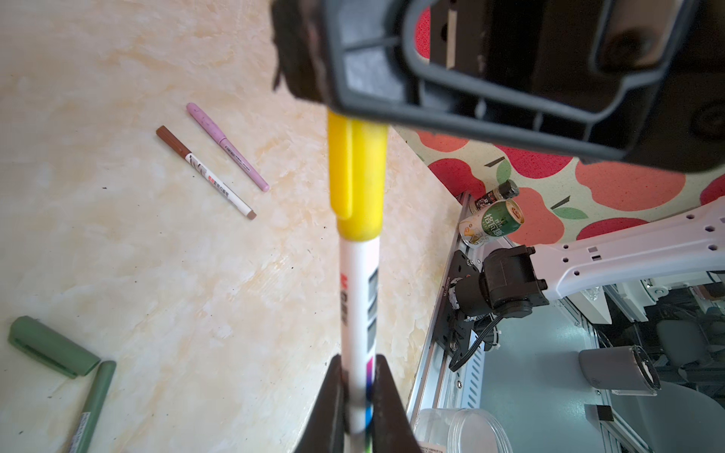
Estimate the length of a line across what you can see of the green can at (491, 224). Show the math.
Physical span ~ 5.8 cm
Opposite edges: (485, 209), (497, 237)
Apparent span = sqrt((497 - 485)**2 + (237 - 209)**2) = 30 px
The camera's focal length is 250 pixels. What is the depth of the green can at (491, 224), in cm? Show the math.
Distance from the camera = focal length * physical span / apparent span = 250 * 5.8 / 30 = 48.3 cm
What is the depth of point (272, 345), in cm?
27.2
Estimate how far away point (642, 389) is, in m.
0.536
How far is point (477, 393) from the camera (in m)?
0.403
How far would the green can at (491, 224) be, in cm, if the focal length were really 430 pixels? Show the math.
Distance from the camera = focal length * physical span / apparent span = 430 * 5.8 / 30 = 83.1 cm
